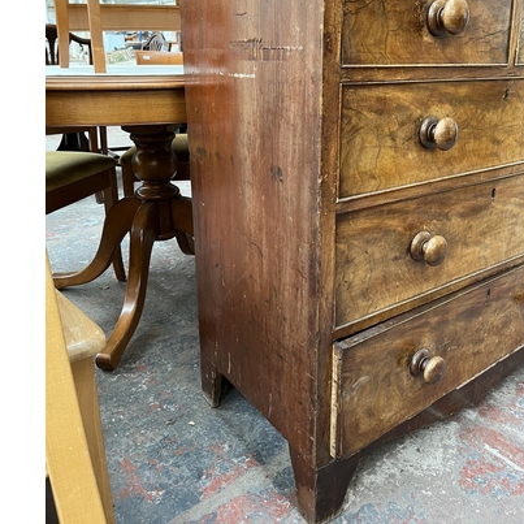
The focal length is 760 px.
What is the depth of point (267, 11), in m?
1.48
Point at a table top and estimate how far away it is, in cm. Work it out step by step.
Location: (115, 96)
Opposite edges: (46, 98), (183, 94)
Size in pixels = sqrt((183 - 46)^2 + (98 - 94)^2) = 137 px
Physical size: about 32.9 cm
Depth = focal length * physical size / size in pixels = 760 * 32.9 / 137 = 182.5 cm
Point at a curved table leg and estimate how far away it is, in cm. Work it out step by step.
Location: (134, 285)
Opposite edges: (112, 369), (154, 203)
Size in pixels = sqrt((154 - 112)^2 + (369 - 203)^2) = 171 px
Physical size: about 50.0 cm
Depth = focal length * physical size / size in pixels = 760 * 50.0 / 171 = 222.2 cm
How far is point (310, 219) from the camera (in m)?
1.45
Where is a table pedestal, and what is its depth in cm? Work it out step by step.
Location: (142, 226)
Opposite edges: (100, 367), (170, 125)
Size in pixels = sqrt((170 - 100)^2 + (367 - 125)^2) = 252 px
Physical size: about 76.6 cm
Depth = focal length * physical size / size in pixels = 760 * 76.6 / 252 = 231.0 cm
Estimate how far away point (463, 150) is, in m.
1.62
